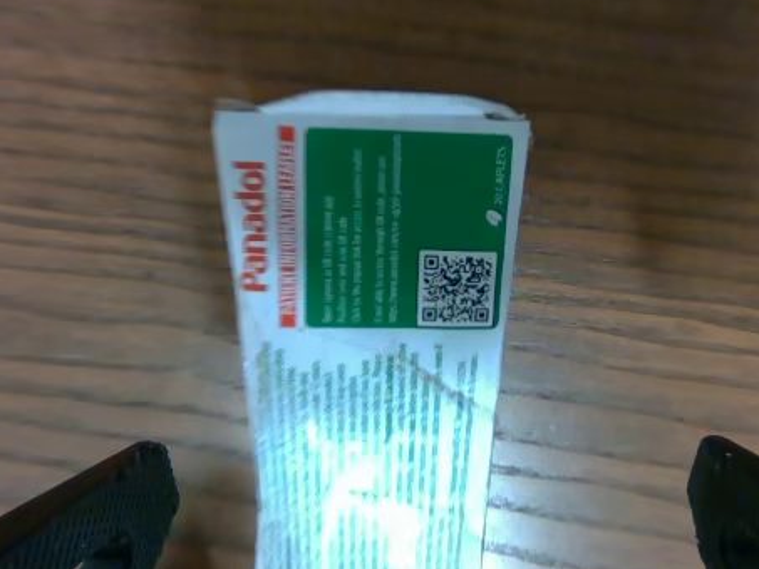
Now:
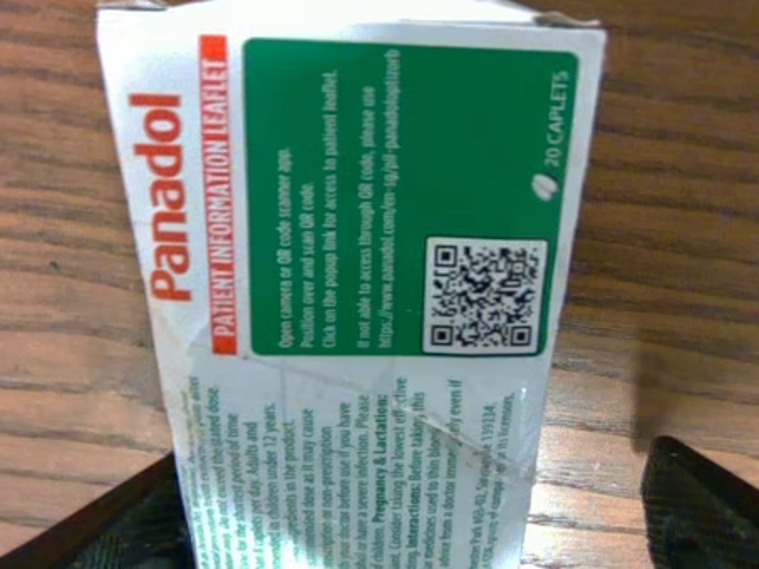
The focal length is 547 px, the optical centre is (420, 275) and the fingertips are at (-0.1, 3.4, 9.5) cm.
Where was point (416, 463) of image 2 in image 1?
[413, 402]
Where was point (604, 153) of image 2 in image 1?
[550, 193]
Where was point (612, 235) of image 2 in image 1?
[557, 249]
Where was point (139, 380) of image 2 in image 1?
[205, 361]
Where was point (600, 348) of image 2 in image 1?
[550, 335]
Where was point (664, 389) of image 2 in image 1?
[600, 366]
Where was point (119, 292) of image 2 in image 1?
[195, 294]
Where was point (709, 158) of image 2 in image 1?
[622, 195]
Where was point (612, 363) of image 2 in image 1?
[560, 346]
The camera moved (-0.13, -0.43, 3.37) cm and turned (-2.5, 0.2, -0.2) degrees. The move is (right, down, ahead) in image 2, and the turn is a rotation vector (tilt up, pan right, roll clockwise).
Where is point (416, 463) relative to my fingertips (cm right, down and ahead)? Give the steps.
In image 1: (413, 402)
Lens distortion: small
Corrected for the turn = (413, 402) rotated by (2.5, -0.2, 0.2) degrees = (411, 377)
Parallax in y = 377 − 463 = -86 px
Pixels from centre = 377 − 275 = 102 px
Depth = (focal length × move down − pixels from centre × move ahead) / parallax = (547 × (-0.43) − 102 × 3.37) / (-86) = (-235.21 − 343.74) / (-86) = -578.95 / (-86) = 6.7 cm
Right of the camera = (x − centre x) × depth / focal length = (416 − 420) × 6.7 / 547 = 0.0 cm
Down from the camera = (y − centre y) × depth / focal length = (463 − 275) × 6.7 / 547 = 2.3 cm
From the fingertips = (right, down, depth) − fingertips = (0.0, 2.3, 6.7) − (-0.1, 3.4, 9.5) = (0.1, -1.1, -2.8) cm
Between the fingers? no
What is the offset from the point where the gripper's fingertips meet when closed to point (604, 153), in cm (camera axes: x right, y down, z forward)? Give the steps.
In image 1: (550, 193)
Lens distortion: small
Corrected for the turn = (550, 193) rotated by (2.5, -0.2, 0.2) degrees = (549, 169)
Parallax in x = 549 − 604 = -55 px
Pixels from centre = 549 − 420 = 129 px
Depth = (focal length × move right − pixels from centre × move ahead) / parallax = (547 × (-0.13) − 129 × 3.37) / (-55) = (-71.11 − 434.73) / (-55) = -505.84 / (-55) = 9.2 cm
Right of the camera = (x − centre x) × depth / focal length = (604 − 420) × 9.2 / 547 = 3.1 cm
Down from the camera = (y − centre y) × depth / focal length = (153 − 275) × 9.2 / 547 = -2.1 cm
From the fingertips = (right, down, depth) − fingertips = (3.1, -2.1, 9.2) − (-0.1, 3.4, 9.5) = (3.2, -5.5, -0.3) cm
Between the fingers? no
